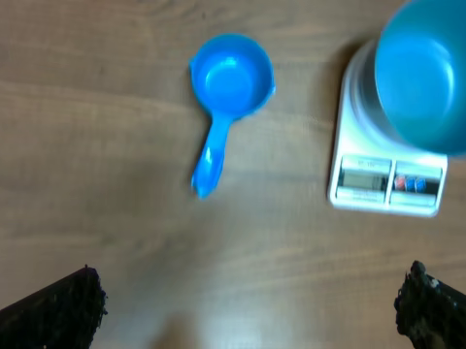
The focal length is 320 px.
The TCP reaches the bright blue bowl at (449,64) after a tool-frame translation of 9.2 in right, 1.0 in up and 13.1 in forward.
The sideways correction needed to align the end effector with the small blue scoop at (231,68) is 1.2 in left.
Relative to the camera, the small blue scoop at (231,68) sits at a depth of 14.4 in.
